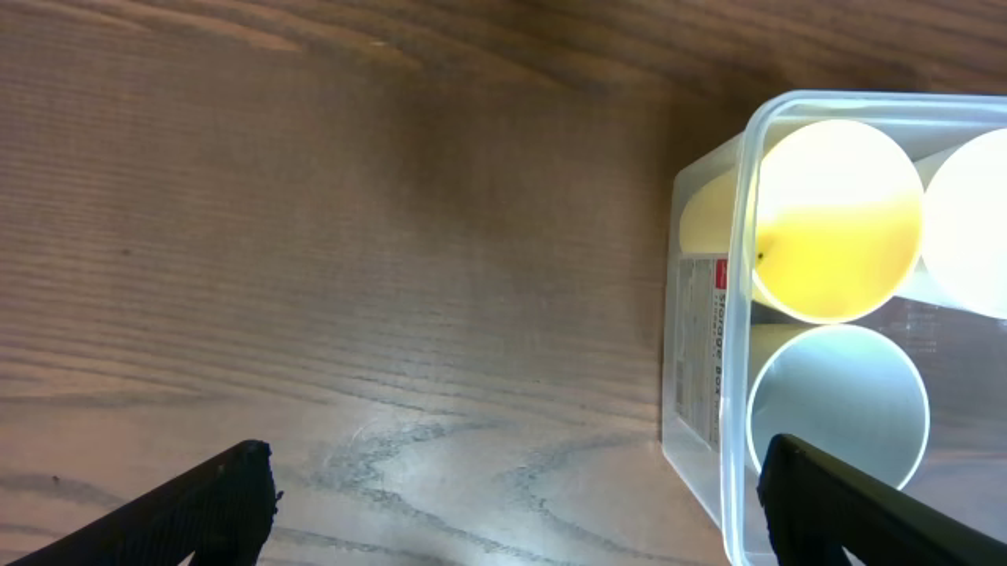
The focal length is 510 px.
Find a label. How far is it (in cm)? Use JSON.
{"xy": [697, 370], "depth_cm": 23.9}
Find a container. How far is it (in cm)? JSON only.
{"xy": [952, 340], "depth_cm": 29.6}
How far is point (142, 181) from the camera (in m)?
0.26
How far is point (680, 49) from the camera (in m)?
0.28
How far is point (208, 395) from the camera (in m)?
0.27
